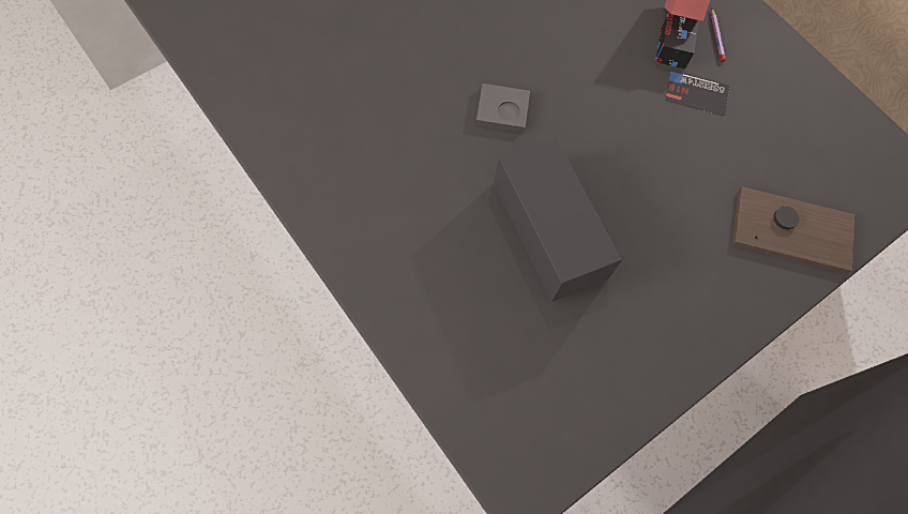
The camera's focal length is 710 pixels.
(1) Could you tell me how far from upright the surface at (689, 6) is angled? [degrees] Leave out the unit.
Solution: 42
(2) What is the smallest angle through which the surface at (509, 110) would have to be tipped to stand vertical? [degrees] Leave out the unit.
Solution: 90
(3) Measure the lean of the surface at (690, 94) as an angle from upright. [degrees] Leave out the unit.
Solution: 90
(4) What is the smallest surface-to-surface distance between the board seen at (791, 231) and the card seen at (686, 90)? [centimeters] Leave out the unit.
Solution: 11.7
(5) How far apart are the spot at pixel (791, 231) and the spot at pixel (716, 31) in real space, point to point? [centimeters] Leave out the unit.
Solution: 32.8
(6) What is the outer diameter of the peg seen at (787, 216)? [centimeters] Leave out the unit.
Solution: 3.1
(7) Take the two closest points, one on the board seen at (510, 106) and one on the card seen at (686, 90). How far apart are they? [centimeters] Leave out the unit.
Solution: 19.5
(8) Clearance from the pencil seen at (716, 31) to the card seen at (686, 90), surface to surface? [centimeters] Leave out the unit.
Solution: 3.6
